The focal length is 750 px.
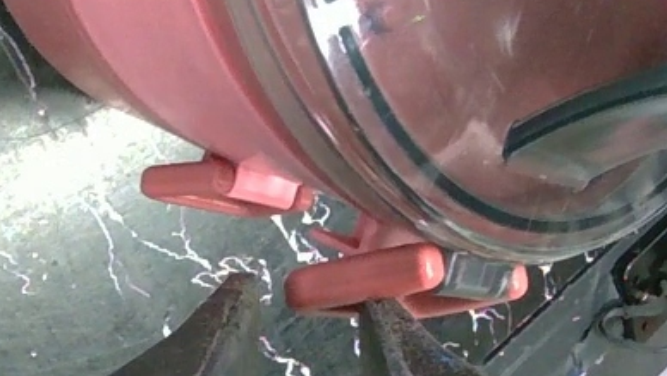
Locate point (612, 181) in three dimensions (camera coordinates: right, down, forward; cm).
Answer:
(5.1, -0.1, 13.6)

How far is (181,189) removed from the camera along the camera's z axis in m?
0.185

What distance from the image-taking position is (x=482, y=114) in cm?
12.3

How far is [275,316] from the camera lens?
0.328 metres

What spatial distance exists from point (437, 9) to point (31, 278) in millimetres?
201

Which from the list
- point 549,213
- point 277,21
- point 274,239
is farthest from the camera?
point 274,239

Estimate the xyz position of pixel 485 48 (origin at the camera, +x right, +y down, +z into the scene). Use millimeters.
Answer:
(25, -23, 124)

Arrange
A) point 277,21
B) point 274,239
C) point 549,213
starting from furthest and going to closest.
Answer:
point 274,239 → point 549,213 → point 277,21

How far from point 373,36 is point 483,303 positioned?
0.060 m

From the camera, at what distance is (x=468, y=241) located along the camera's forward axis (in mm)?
121

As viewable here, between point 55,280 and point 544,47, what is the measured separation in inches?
7.98

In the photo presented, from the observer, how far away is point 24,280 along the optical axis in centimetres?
26.1

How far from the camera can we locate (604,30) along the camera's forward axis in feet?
0.462

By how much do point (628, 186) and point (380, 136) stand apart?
0.059 m

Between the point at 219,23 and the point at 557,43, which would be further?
the point at 557,43

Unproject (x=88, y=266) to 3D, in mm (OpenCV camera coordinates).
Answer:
(-91, 29, 274)

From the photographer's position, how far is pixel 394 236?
13.5 cm

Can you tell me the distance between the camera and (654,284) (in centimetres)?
49.3

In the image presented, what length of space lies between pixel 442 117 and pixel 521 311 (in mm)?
334

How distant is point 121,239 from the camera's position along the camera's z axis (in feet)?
0.918

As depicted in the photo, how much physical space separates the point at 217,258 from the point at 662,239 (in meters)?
0.321

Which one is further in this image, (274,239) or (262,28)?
(274,239)

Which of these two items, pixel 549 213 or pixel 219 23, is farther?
pixel 549 213
